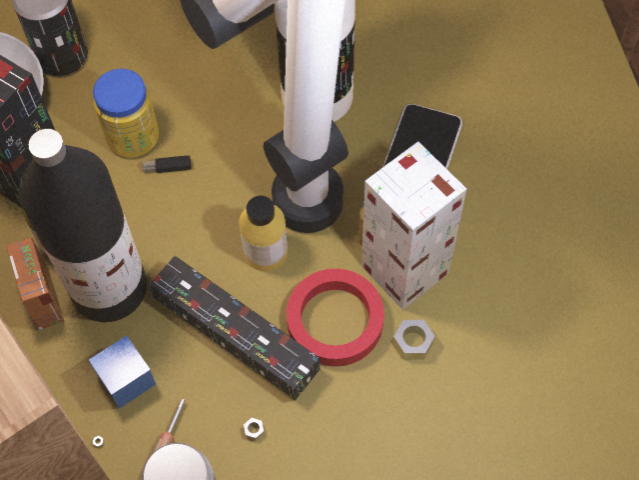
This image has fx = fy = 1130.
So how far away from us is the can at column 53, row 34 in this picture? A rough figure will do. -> 1.3 m
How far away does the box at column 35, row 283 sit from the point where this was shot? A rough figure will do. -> 1.2 m
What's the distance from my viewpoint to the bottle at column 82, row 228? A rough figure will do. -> 1.1 m
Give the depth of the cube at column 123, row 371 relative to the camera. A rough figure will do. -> 1.2 m
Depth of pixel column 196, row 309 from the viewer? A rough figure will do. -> 1.2 m
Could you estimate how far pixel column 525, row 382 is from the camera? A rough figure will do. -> 1.2 m
